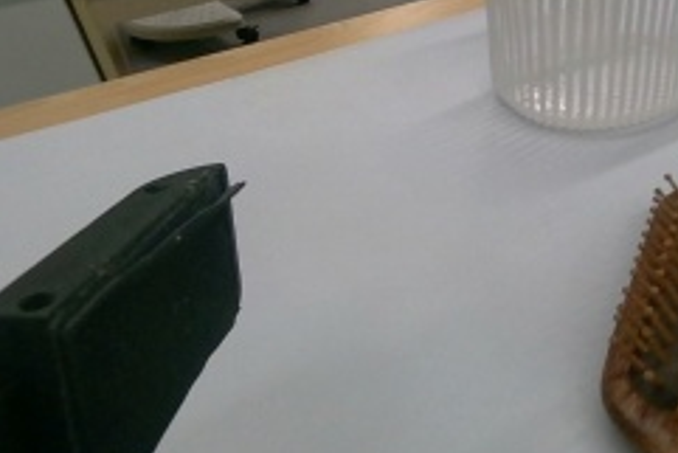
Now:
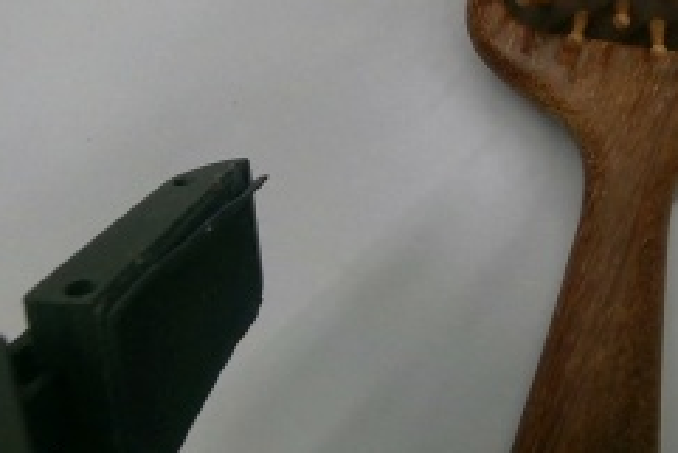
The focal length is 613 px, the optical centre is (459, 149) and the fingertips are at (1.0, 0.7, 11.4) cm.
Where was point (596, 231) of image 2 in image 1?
out of view
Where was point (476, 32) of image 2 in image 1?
[608, 396]
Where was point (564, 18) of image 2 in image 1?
[672, 397]
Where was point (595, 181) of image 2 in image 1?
out of view
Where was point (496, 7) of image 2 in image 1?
[623, 382]
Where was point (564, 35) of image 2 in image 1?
[672, 408]
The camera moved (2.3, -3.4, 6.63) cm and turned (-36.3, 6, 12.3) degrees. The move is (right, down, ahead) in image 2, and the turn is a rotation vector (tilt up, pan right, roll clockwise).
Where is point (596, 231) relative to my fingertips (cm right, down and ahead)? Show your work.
In image 1: out of view, so can't triangulate
Estimated depth ≈ 11.6 cm
Right of the camera = (x - centre x) * depth / focal length = (596 - 459) * 11.6 / 613 = 2.6 cm
Down from the camera = (y - centre y) * depth / focal length = (231 - 149) * 11.6 / 613 = 1.6 cm
Offset = (right, down, depth) - fingertips = (2.6, 1.6, 11.6) - (1.0, 0.7, 11.4) = (1.6, 0.9, 0.2) cm
Between the fingers? yes
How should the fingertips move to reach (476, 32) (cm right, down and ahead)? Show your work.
In image 1: (608, 396)
Lens distortion: small
Without the rotation = (608, 396) rotated by (36.3, -6, -12.3) degrees = (541, -35)
Disparity in y = -35 - 32 = -67 px
Pixels from centre = -35 - 149 = -184 px
Depth = (focal length * move down - pixels from centre * move ahead) / disparity = (613 * (-3.4) - (-184) * 6.63) / (-67) = (-2084.2 - (-1219.92)) / (-67) = -864.28 / (-67) = 12.9 cm
Right of the camera = (x - centre x) * depth / focal length = (476 - 459) * 12.9 / 613 = 0.4 cm
Down from the camera = (y - centre y) * depth / focal length = (32 - 149) * 12.9 / 613 = -2.5 cm
Offset = (right, down, depth) - fingertips = (0.4, -2.5, 12.9) - (1.0, 0.7, 11.4) = (-0.6, -3.2, 1.5) cm
Between the fingers? no
